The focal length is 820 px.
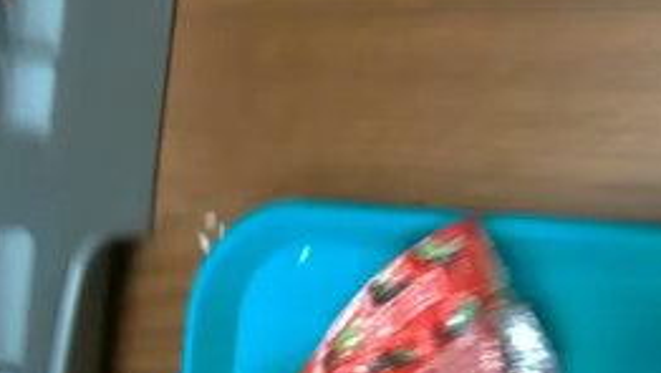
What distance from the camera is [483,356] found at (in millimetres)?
255

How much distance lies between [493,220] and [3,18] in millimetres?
187

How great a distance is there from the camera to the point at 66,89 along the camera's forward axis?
1.064 feet

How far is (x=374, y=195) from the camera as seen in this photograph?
0.998 feet

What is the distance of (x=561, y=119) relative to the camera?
0.882 feet

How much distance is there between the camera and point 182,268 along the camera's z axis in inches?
13.79

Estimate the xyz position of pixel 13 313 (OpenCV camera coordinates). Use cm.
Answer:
(-11.5, 4.7, 31.9)

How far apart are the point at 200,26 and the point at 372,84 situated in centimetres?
8.9

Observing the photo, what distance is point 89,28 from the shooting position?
1.078ft

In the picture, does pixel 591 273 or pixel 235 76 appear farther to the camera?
pixel 235 76

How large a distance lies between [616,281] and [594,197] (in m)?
0.03

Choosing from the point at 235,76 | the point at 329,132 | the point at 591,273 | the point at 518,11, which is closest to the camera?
the point at 591,273

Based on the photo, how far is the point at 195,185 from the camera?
0.35 meters

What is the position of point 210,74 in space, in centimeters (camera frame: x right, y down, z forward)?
(-4.9, -4.7, 34.8)

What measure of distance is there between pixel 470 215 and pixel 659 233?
0.196 ft

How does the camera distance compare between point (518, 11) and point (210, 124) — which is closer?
point (518, 11)

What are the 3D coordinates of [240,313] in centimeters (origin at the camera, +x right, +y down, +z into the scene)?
(-3.4, 5.0, 33.0)

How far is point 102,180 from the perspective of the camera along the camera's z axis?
341mm

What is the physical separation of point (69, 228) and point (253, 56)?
9.8cm

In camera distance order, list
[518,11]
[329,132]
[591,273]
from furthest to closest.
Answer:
[329,132] → [518,11] → [591,273]

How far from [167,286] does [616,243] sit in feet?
0.63

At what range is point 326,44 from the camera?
0.32m
